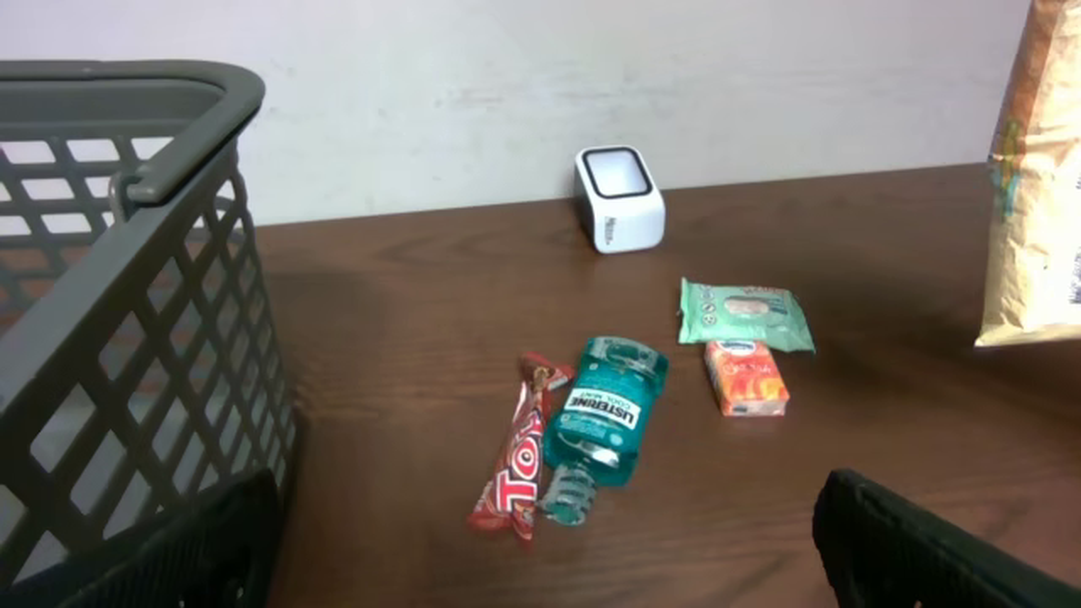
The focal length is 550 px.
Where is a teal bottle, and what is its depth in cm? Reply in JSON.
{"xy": [595, 431], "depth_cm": 40.5}
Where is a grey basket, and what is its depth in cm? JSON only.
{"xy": [144, 407], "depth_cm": 21.8}
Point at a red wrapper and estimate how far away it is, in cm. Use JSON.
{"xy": [504, 507], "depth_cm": 37.7}
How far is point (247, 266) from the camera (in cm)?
31.1
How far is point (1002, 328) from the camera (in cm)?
28.9
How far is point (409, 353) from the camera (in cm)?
52.3
